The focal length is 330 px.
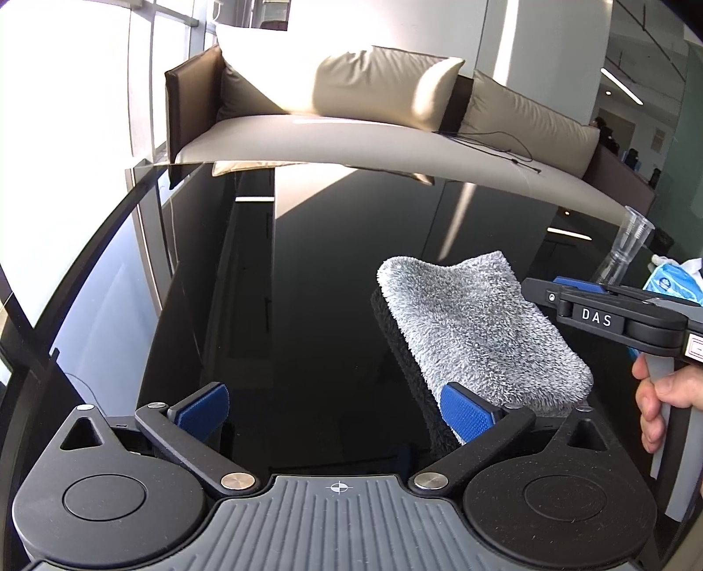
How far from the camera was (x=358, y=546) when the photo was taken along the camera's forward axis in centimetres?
4.5

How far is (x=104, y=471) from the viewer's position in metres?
0.054

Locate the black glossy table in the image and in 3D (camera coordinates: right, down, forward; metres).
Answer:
(308,285), at (-0.021, -0.017, 0.252)

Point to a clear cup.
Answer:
[632,233]

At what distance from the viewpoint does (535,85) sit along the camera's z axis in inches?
48.31

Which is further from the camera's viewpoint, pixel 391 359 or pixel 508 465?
pixel 391 359

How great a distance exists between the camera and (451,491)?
6.1 centimetres

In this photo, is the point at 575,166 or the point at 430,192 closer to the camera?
the point at 430,192

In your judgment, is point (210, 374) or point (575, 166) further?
point (575, 166)

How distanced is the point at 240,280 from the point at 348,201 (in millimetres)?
186

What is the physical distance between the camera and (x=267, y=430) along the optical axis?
0.161 metres

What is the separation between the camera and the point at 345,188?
1.312 feet

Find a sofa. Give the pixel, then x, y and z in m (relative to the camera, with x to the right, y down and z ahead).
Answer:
[352,145], at (0.044, -0.419, 0.771)

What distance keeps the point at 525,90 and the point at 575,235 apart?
145.9 cm

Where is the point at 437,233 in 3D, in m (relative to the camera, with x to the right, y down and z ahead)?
(0.112, -0.082, 0.343)

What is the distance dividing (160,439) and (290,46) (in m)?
1.237

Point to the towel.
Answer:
[475, 325]

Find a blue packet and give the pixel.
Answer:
(672, 280)

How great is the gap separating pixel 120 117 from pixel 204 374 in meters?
2.031

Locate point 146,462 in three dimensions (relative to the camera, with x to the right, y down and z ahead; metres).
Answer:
(-0.045, 0.037, 0.061)

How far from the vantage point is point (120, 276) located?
0.770 feet

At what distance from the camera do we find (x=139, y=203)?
329 mm
